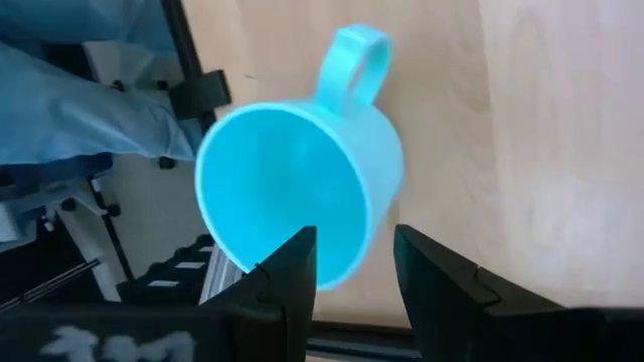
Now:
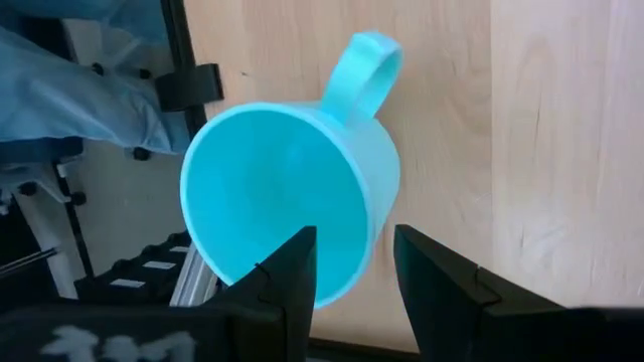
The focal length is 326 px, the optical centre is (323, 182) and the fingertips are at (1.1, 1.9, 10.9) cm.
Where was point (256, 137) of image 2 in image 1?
[260, 137]
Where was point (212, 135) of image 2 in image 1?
[219, 138]
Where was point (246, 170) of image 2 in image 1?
[254, 167]
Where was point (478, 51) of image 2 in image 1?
[468, 29]
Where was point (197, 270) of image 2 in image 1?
[222, 267]
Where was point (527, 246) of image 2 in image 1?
[538, 219]
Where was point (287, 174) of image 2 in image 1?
[294, 168]
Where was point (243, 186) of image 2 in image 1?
[253, 182]
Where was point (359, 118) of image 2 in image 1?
[354, 107]
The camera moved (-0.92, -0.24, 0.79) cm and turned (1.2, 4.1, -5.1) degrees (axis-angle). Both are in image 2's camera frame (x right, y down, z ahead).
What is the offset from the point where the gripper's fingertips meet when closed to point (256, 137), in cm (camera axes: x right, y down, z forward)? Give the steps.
Same point in image 1: (260, 137)
Lens distortion: small
Corrected for the turn = (260, 137) rotated by (-1.2, -4.1, 5.1) degrees = (240, 137)
Disparity in x = 240 - 256 = -16 px
Pixels from centre = 240 - 323 = -83 px
Depth = (focal length · move right - pixels from centre · move ahead) / disparity = (326 · (-0.92) - (-83) · 0.79) / (-16) = (-299.92 - (-65.57)) / (-16) = -234.35 / (-16) = 14.6 cm
Right of the camera = (x - centre x) · depth / focal length = (256 - 323) · 14.6 / 326 = -3.0 cm
Down from the camera = (y - centre y) · depth / focal length = (137 - 182) · 14.6 / 326 = -2.0 cm
From the fingertips = (right, down, depth) - fingertips = (-3.0, -2.0, 14.6) - (1.1, 1.9, 10.9) = (-4.1, -3.9, 3.7) cm
Between the fingers? no
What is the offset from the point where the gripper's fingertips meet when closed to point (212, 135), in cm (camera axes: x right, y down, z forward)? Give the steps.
Same point in image 1: (219, 138)
Lens distortion: small
Corrected for the turn = (219, 138) rotated by (-1.2, -4.1, 5.1) degrees = (197, 134)
Disparity in x = 197 - 212 = -15 px
Pixels from centre = 197 - 323 = -126 px
Depth = (focal length · move right - pixels from centre · move ahead) / disparity = (326 · (-0.92) - (-126) · 0.79) / (-15) = (-299.92 - (-99.54)) / (-15) = -200.38 / (-15) = 13.4 cm
Right of the camera = (x - centre x) · depth / focal length = (212 - 323) · 13.4 / 326 = -4.6 cm
Down from the camera = (y - centre y) · depth / focal length = (135 - 182) · 13.4 / 326 = -1.9 cm
From the fingertips = (right, down, depth) - fingertips = (-4.6, -1.9, 13.4) - (1.1, 1.9, 10.9) = (-5.7, -3.8, 2.5) cm
Between the fingers? no
